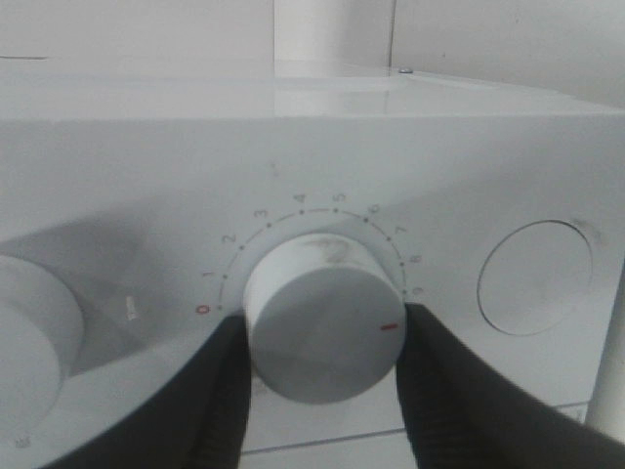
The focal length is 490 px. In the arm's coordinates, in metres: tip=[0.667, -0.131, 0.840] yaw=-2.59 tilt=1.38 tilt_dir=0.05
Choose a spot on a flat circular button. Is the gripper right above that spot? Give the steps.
Flat circular button: at (533, 277)
Spot straight below the gripper: (333, 382)
Error right in the image ≈ -0.001 m
Error up in the image ≈ 0.025 m
Image right, in the arm's axes = (cos(yaw), sin(yaw)) = (cos(-2.59), sin(-2.59)) = (-0.852, -0.524)
Image up, in the arm's axes = (-sin(yaw), cos(yaw)) = (0.524, -0.852)
Move = error right × image right + error up × image up = -0.001 × (-0.852, -0.524) + 0.025 × (0.524, -0.852) = (0.014, -0.021) m
New position = tip + move = (0.667, -0.131) + (0.014, -0.021) = (0.681, -0.152) m
Distance to move = √(0.014² + (-0.021)²) = 0.025 m
Lined up (within 0.02 m)? 0.025 ≥ 0.02, so no
